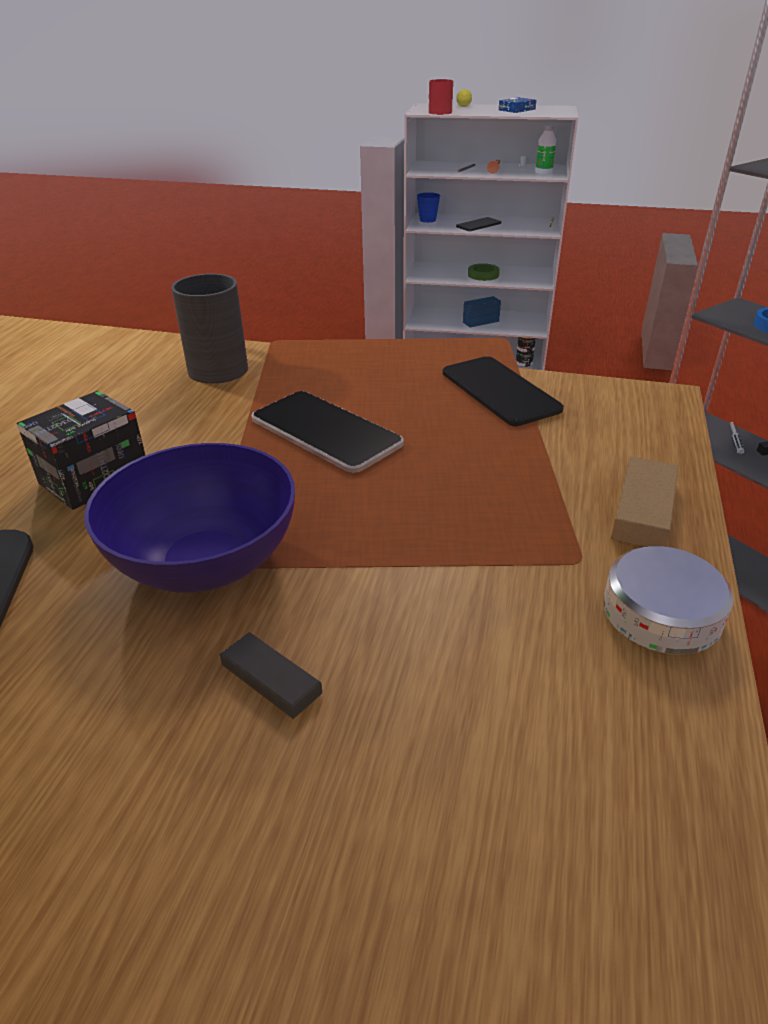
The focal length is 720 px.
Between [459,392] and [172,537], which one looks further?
[459,392]

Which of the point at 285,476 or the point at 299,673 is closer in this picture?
the point at 299,673

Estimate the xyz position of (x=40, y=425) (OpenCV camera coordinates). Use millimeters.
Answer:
(-304, -77, 637)

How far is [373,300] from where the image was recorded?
260.3cm

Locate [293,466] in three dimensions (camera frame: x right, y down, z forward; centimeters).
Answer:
(-8.8, -4.4, 70.2)

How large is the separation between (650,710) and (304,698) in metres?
0.23

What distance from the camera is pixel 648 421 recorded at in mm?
766

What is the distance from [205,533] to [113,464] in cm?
12.5

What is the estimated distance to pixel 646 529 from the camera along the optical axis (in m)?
0.59

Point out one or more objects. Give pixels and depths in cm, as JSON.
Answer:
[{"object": "mug", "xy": [210, 327], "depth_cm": 80.6}, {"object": "phone", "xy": [328, 431], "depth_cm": 73.9}]

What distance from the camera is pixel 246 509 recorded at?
0.62 m

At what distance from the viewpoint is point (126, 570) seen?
511 mm

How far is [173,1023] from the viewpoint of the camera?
0.33 metres

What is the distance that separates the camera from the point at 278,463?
0.59 meters

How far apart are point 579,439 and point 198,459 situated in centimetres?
38.0

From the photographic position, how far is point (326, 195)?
4.87m

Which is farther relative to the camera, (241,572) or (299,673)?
(241,572)

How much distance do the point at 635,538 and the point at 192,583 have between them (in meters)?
0.36
